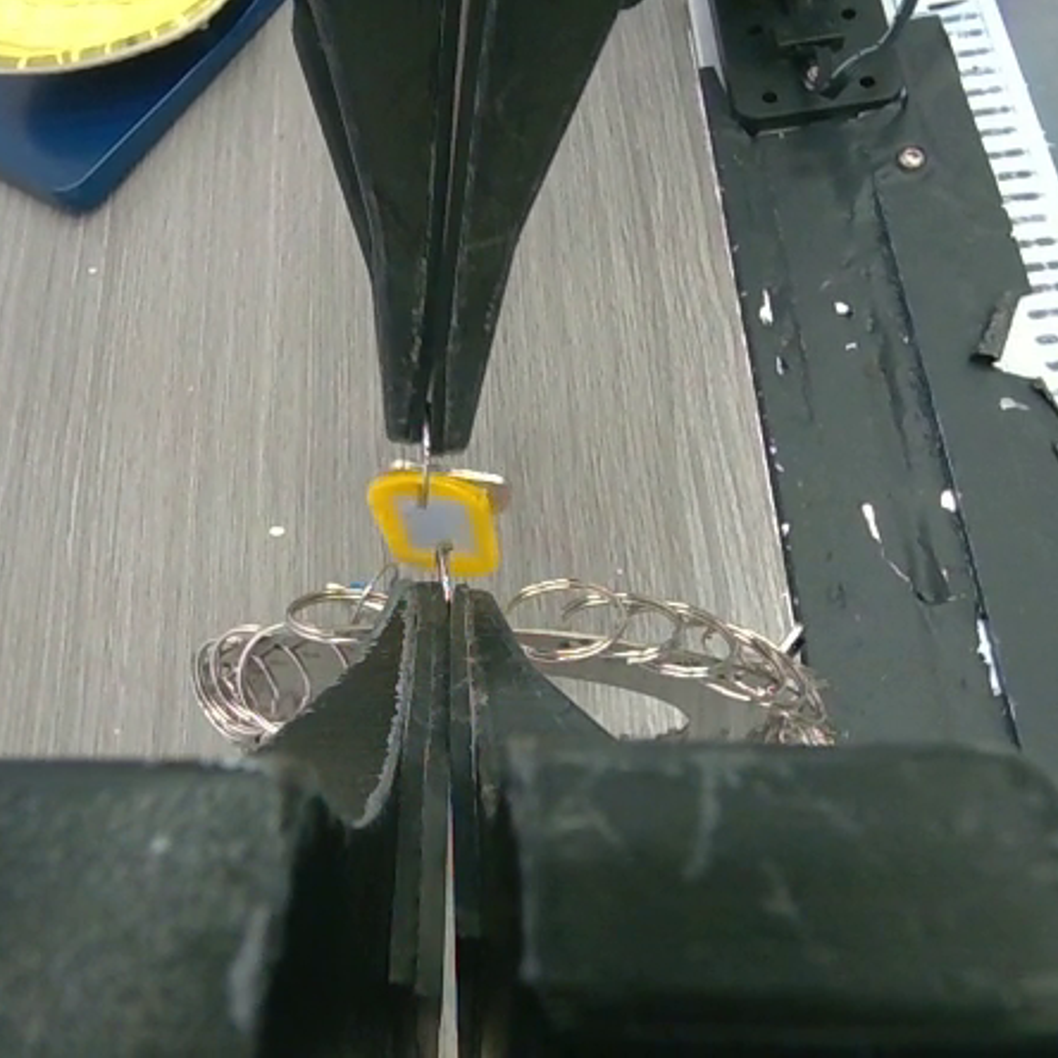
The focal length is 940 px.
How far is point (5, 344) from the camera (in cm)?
43.2
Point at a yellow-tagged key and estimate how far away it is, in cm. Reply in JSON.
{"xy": [456, 520], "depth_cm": 15.5}
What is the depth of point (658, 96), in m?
0.418
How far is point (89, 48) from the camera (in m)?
0.445
